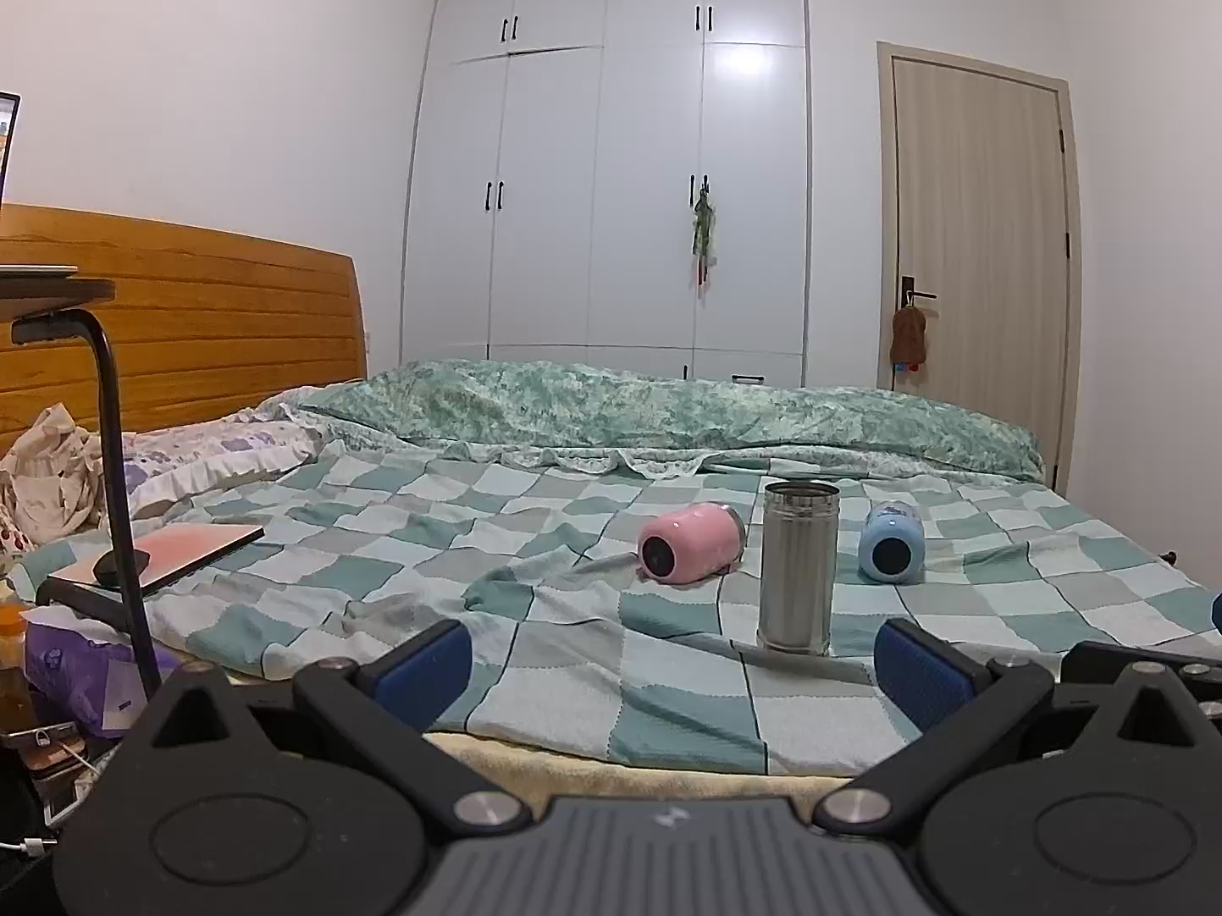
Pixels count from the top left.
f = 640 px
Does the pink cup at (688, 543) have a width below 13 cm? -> Yes
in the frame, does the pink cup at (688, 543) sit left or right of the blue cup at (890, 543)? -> Left
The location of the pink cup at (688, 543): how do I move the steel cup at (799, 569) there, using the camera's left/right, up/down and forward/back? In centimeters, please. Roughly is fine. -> 9 cm left, 0 cm up, 16 cm forward
